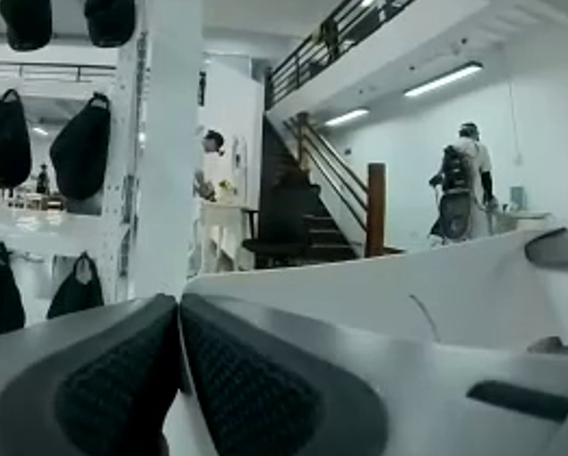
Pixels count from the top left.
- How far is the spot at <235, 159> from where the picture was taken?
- about 3.75m
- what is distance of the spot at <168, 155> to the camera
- about 1.23m
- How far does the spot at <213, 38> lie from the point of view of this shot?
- about 6.61m
